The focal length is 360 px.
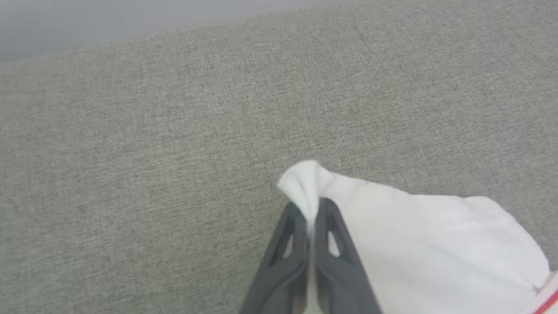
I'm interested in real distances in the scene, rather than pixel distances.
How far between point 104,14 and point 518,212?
0.385m

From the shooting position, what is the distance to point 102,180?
0.610ft

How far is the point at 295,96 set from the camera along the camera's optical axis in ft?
0.673

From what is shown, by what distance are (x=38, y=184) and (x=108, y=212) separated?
0.039 meters

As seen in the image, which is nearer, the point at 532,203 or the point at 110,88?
the point at 532,203

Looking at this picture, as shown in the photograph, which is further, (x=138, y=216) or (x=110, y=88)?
(x=110, y=88)

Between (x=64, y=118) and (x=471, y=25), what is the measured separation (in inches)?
9.85

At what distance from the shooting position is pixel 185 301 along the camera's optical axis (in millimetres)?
160

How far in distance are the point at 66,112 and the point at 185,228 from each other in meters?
0.094

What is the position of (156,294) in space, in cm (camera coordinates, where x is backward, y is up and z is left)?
(-16.2, -6.1, 5.4)

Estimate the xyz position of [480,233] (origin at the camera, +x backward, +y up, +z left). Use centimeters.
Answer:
(-15.3, -3.6, -9.4)

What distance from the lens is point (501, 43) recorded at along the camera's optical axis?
0.220 metres

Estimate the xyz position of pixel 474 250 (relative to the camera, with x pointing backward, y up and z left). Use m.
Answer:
(-0.149, -0.042, -0.088)

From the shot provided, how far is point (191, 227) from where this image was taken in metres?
0.174

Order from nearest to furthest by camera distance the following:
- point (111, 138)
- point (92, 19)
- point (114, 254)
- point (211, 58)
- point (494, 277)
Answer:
point (494, 277)
point (114, 254)
point (111, 138)
point (211, 58)
point (92, 19)

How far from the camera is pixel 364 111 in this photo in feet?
0.652

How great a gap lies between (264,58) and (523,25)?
17.8 cm

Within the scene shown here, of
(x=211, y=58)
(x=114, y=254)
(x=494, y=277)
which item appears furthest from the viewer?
(x=211, y=58)

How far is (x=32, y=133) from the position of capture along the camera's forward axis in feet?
0.655

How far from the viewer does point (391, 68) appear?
0.212 metres

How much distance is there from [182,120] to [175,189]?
40 mm

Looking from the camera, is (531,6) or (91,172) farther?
(531,6)

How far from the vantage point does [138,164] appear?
0.621 ft
